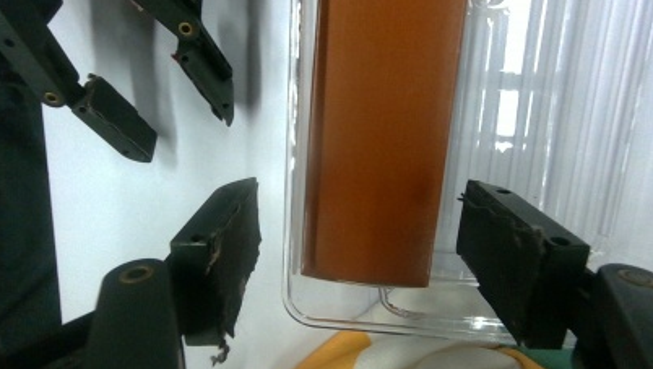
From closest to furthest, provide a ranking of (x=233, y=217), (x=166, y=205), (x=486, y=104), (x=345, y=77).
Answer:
(x=233, y=217)
(x=345, y=77)
(x=486, y=104)
(x=166, y=205)

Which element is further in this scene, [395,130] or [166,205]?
[166,205]

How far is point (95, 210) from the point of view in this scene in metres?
0.203

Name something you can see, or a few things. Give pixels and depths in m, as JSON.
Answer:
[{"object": "box", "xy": [382, 132], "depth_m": 0.122}]

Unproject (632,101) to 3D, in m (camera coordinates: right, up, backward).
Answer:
(0.147, 0.040, -0.170)

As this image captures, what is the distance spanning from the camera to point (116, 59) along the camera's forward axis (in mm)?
186

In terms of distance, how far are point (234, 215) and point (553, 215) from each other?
172 mm

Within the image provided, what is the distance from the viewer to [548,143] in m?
0.177

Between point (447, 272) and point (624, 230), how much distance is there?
9.3cm

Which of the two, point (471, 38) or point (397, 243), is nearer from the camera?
point (397, 243)

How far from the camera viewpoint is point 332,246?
129mm

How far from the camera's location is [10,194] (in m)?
0.274

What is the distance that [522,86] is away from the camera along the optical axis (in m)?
0.173

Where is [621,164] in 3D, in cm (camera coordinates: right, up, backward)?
(14.7, 1.0, -17.6)

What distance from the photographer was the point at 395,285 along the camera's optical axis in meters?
0.129

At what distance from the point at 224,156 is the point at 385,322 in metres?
0.124

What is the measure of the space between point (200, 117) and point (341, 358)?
14.6cm

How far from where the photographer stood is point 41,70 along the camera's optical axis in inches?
5.35
